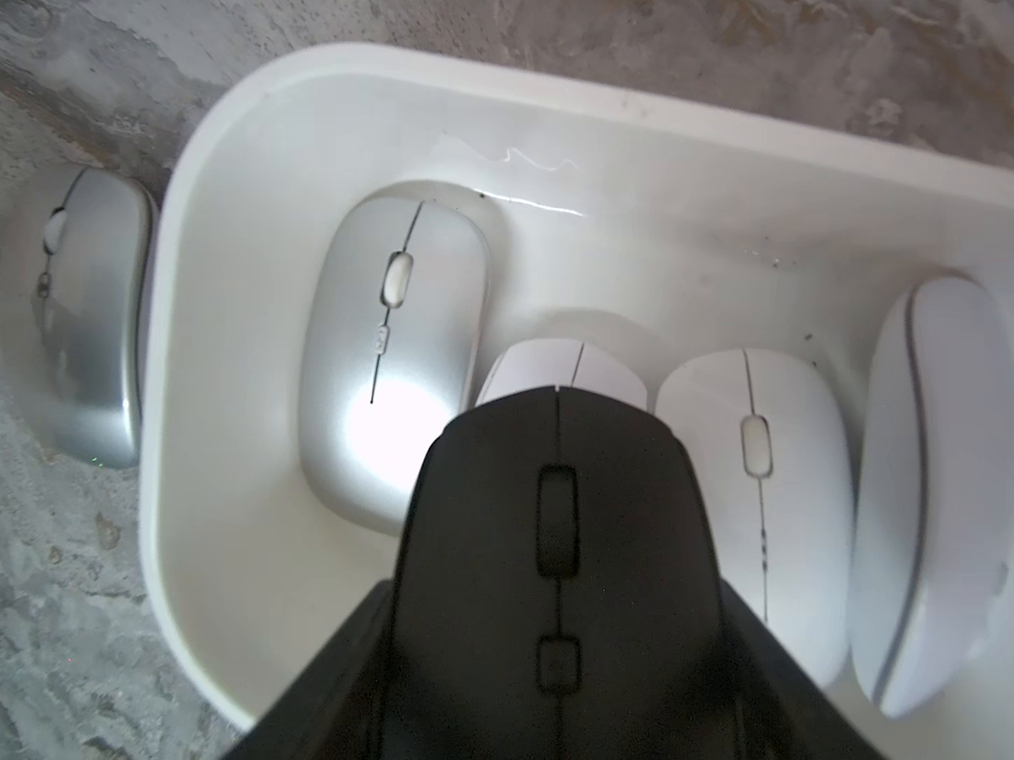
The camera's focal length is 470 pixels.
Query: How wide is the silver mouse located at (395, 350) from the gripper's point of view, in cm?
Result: ~6 cm
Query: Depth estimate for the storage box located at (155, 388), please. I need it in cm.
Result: ~12 cm
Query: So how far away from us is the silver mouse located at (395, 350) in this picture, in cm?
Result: ~15 cm
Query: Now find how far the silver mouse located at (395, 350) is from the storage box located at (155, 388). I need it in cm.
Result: ~6 cm
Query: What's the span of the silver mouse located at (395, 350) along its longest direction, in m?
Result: ~0.11 m
